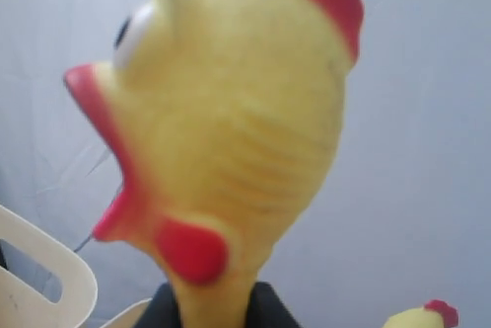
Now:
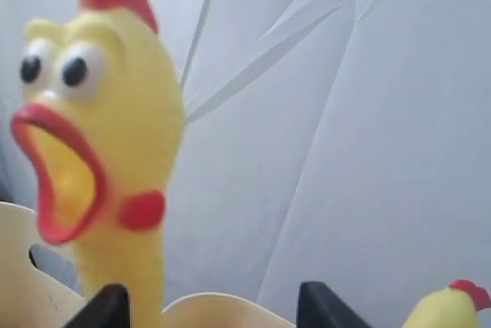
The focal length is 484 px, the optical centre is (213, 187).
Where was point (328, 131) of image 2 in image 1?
hidden
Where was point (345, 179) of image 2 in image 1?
[319, 192]
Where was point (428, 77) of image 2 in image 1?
[404, 93]
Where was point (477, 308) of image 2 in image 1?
[445, 327]
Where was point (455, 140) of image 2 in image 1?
[427, 157]
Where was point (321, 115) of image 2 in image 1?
hidden
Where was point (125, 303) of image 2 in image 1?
on the gripper
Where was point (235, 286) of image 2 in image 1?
hidden
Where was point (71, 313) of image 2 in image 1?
[30, 313]
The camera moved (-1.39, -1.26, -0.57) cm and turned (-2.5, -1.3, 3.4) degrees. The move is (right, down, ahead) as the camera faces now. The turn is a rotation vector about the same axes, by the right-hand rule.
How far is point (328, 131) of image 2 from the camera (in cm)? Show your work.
In image 1: hidden, so can't triangulate
Depth ≈ 42.3 cm
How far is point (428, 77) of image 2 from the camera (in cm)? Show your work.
In image 1: (404, 93)
Lens distortion: small
Corrected for the turn = (404, 93) rotated by (2.5, 1.3, -3.4) degrees = (412, 58)
Parallax in y = 58 − 77 = -19 px
Pixels from centre = 58 − 187 = -129 px
Depth = (focal length × move down − pixels from centre × move ahead) ÷ parallax = (484 × (-1.26) − (-129) × (-0.57)) ÷ (-19) = (-609.84 − 73.53) ÷ (-19) = -683.37 ÷ (-19) = 36.0 cm
